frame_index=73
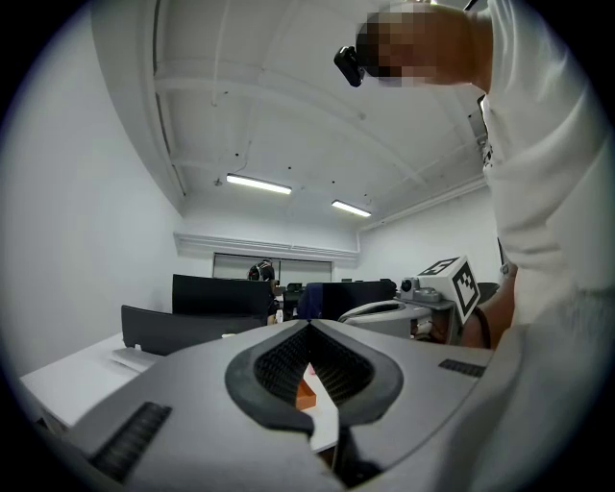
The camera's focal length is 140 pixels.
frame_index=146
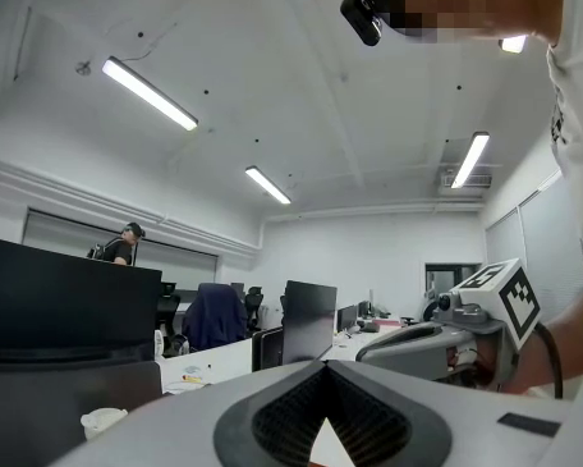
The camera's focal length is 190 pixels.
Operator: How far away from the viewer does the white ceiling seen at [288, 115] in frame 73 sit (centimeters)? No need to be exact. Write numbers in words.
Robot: one hundred seventy-six centimetres
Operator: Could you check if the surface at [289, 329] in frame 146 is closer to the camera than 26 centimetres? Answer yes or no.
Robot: no
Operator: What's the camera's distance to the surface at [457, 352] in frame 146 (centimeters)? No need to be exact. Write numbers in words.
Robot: ten centimetres
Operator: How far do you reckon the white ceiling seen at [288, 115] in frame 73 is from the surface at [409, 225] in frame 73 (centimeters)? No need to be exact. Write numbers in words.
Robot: three hundred sixty-four centimetres
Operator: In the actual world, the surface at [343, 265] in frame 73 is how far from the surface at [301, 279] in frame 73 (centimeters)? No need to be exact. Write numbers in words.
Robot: one hundred fifty-four centimetres
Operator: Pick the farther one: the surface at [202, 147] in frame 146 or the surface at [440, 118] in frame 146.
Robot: the surface at [202, 147] in frame 146
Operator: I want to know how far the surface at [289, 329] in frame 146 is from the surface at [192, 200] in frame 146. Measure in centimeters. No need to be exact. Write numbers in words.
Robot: three hundred sixty-seven centimetres
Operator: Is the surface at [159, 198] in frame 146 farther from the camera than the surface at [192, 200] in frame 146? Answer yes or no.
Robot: no
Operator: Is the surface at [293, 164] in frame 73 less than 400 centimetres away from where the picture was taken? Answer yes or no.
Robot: yes
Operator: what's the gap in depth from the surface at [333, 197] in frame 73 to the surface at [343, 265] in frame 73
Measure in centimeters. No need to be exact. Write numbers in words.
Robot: one hundred nine centimetres
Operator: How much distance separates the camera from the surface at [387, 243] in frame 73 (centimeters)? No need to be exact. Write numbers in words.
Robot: three hundred eighty-six centimetres
